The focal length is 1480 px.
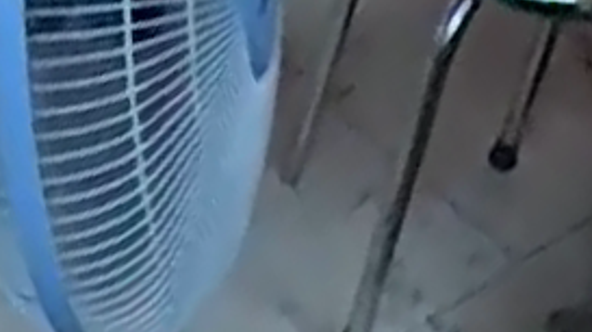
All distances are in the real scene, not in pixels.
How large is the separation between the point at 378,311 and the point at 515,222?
335 mm

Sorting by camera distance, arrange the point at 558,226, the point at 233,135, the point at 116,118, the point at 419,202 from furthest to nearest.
the point at 558,226 → the point at 419,202 → the point at 233,135 → the point at 116,118

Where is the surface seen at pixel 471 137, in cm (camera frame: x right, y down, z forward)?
(21.3, -3.5, 183.1)

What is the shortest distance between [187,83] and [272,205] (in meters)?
1.048

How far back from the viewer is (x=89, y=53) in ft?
2.120

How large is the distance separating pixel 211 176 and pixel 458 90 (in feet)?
3.472

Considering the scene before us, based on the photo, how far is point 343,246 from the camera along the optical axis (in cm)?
174.5

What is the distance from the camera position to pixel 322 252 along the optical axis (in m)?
1.739

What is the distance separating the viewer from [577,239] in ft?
6.042

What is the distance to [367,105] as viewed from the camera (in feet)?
5.591

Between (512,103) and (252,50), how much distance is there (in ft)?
3.408

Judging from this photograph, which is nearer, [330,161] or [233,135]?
[233,135]

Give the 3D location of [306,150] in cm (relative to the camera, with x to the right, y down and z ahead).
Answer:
(1.2, -1.8, 172.9)

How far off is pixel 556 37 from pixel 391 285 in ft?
1.219

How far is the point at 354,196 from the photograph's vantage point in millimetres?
1740

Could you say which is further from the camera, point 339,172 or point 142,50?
point 339,172

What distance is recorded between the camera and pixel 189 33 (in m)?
0.701

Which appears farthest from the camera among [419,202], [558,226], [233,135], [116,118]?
[558,226]

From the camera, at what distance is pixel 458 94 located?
1.795 metres

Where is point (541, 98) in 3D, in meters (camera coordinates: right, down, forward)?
(0.293, -0.081, 1.812)

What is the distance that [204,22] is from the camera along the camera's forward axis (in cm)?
72.0

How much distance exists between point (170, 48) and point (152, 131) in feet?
0.129

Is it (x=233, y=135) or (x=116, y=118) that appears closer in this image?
(x=116, y=118)
